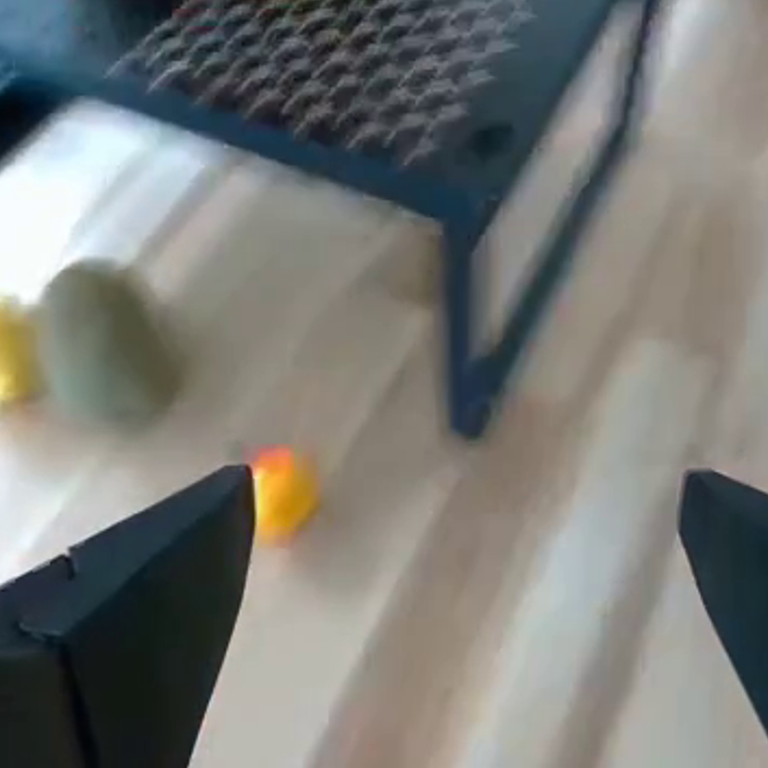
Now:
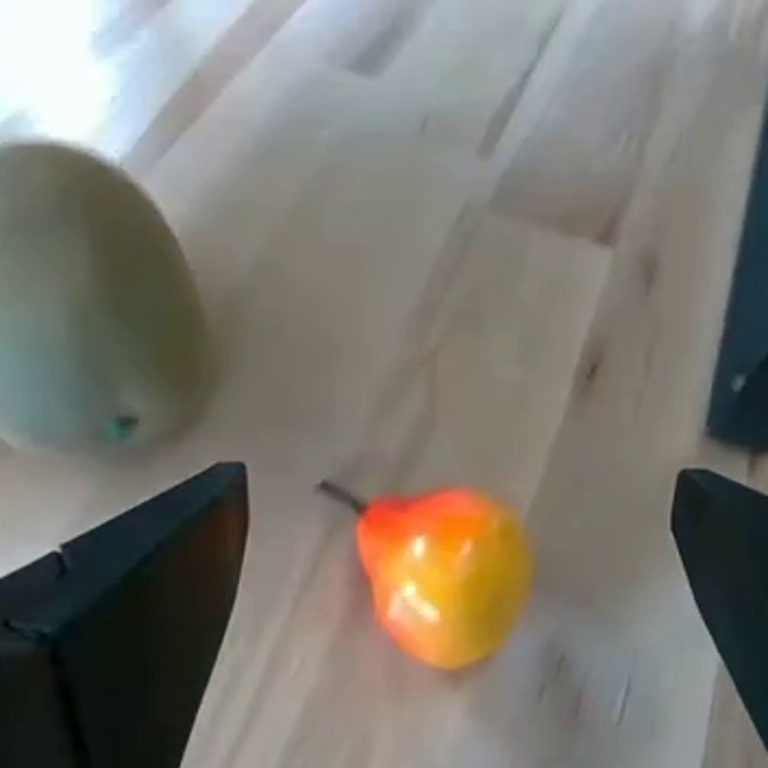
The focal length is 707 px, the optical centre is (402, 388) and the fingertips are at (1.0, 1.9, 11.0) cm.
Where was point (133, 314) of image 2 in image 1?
[130, 359]
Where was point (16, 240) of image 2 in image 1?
[74, 321]
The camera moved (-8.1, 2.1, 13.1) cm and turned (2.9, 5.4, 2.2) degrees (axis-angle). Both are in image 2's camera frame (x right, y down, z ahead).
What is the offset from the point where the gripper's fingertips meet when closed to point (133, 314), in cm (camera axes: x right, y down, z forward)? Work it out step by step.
Same point in image 1: (130, 359)
Lens distortion: small
With the camera's turn undone = (130, 359) rotated by (-2.9, -5.4, -2.2) degrees = (50, 407)
Parallax in y = 407 - 314 = 93 px
Pixels from centre = 407 - 388 = 19 px
Depth = (focal length × move down - pixels from centre × move ahead) / parallax = (707 × 2.1 - 19 × 13.1) / 93 = (1484.7 - 248.9) / 93 = 1235.8 / 93 = 13.3 cm
Right of the camera = (x - centre x) × depth / focal length = (133 - 402) × 13.3 / 707 = -5.1 cm
Down from the camera = (y - centre y) × depth / focal length = (314 - 388) × 13.3 / 707 = -1.4 cm
From the fingertips = (right, down, depth) - fingertips = (-5.1, -1.4, 13.3) - (1.0, 1.9, 11.0) = (-6.1, -3.3, 2.3) cm
If I closed now, would that point be between the fingertips? no
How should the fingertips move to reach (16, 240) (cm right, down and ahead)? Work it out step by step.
Same point in image 1: (74, 321)
Lens distortion: small
With the camera's turn undone = (74, 321) rotated by (-2.9, -5.4, -2.2) degrees = (-12, 369)
Parallax in y = 369 - 240 = 129 px
Pixels from centre = 369 - 388 = -19 px
Depth = (focal length × move down - pixels from centre × move ahead) / parallax = (707 × 2.1 - (-19) × 13.1) / 129 = (1484.7 - (-248.9)) / 129 = 1733.6 / 129 = 13.4 cm
Right of the camera = (x - centre x) × depth / focal length = (16 - 402) × 13.4 / 707 = -7.3 cm
Down from the camera = (y - centre y) × depth / focal length = (240 - 388) × 13.4 / 707 = -2.8 cm
From the fingertips = (right, down, depth) - fingertips = (-7.3, -2.8, 13.4) - (1.0, 1.9, 11.0) = (-8.3, -4.7, 2.4) cm
If I closed now, would that point be between the fingertips? no
